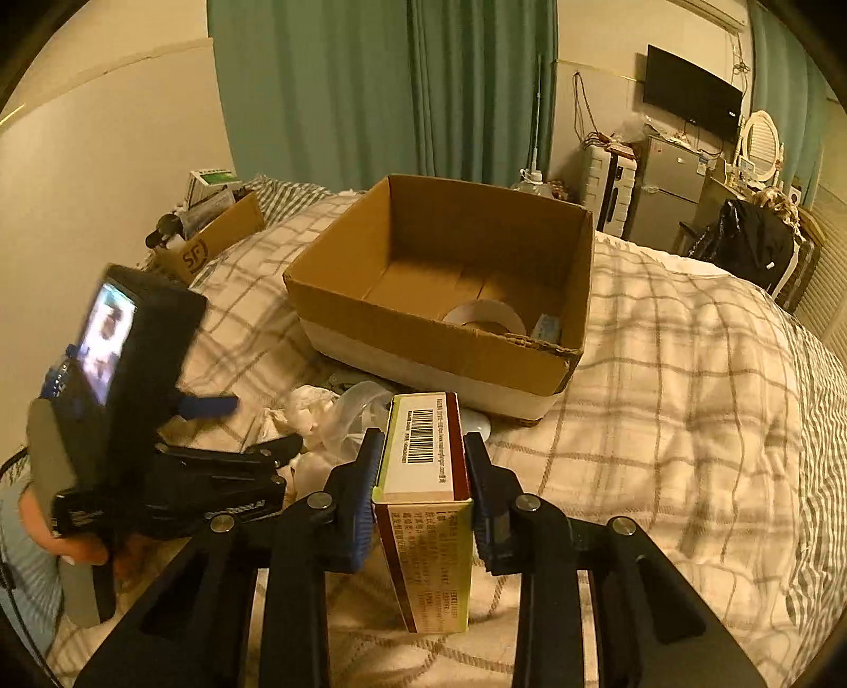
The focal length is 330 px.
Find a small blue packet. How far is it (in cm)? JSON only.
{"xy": [548, 327], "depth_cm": 25.3}
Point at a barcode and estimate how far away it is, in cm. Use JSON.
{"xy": [423, 436], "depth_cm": 11.5}
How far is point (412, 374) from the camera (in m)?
0.25
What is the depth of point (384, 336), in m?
0.22
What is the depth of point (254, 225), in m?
0.54
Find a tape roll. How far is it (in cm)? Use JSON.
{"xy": [485, 316], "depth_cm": 31.0}
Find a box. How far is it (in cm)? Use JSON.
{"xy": [445, 297], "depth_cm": 34.8}
